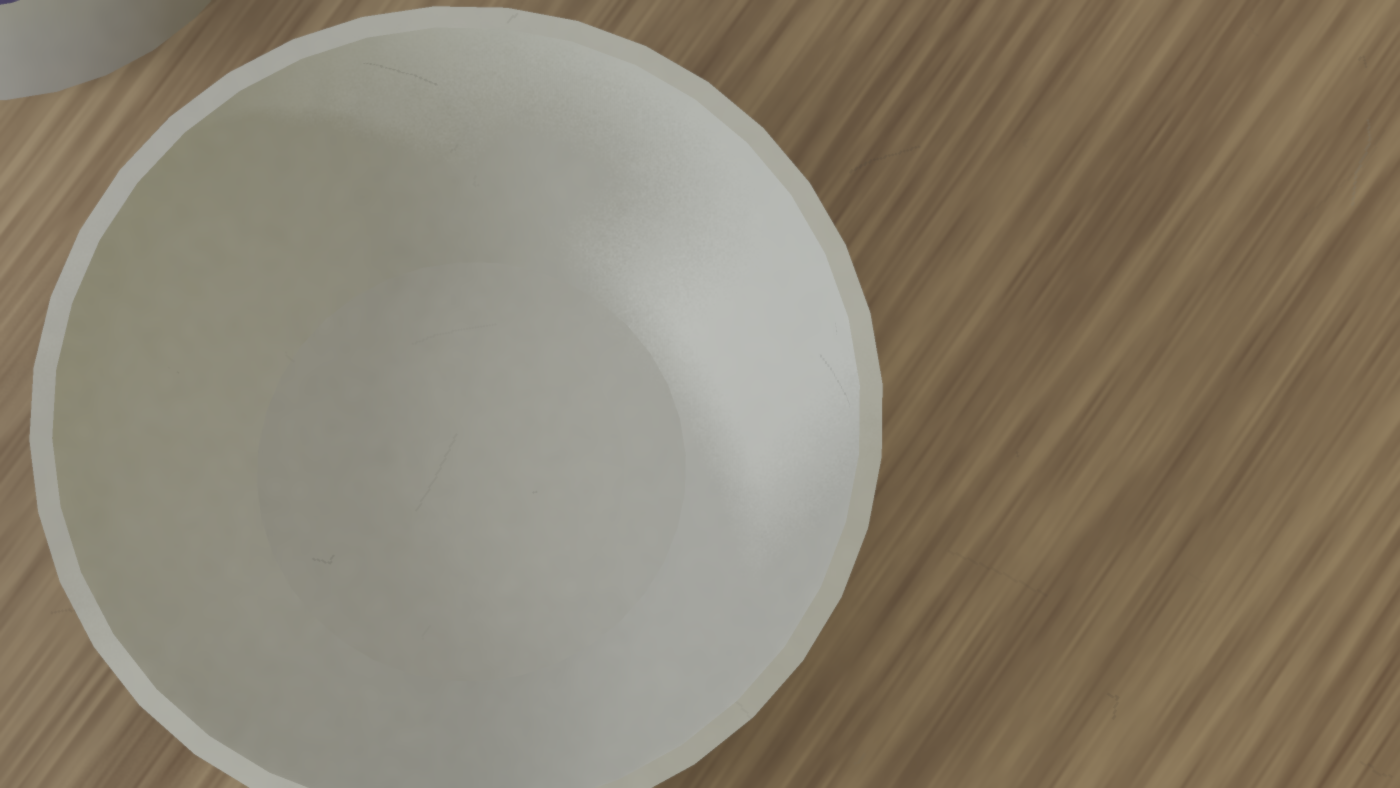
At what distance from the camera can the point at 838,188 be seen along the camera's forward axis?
23.05 inches

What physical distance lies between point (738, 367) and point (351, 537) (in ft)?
0.195

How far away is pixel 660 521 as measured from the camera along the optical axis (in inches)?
22.44

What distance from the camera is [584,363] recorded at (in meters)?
0.575

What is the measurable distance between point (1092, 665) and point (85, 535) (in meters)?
0.141

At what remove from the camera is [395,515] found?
57.0cm

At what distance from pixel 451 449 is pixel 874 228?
0.226 feet

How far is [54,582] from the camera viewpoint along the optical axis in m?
0.572

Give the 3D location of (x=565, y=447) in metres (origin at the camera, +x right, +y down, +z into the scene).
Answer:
(-0.019, 0.008, 0.573)

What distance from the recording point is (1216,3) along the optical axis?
1.942 feet

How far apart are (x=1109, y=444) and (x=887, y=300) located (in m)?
0.038

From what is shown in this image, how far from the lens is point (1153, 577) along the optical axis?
572 mm

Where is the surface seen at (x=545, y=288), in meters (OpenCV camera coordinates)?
(-0.022, -0.015, 0.578)

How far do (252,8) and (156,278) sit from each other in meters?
0.053

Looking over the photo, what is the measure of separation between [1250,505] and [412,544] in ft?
0.389

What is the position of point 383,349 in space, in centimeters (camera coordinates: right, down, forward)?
(-4.5, -0.6, 57.6)

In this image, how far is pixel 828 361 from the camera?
55.0 centimetres

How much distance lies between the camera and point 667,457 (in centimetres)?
57.2
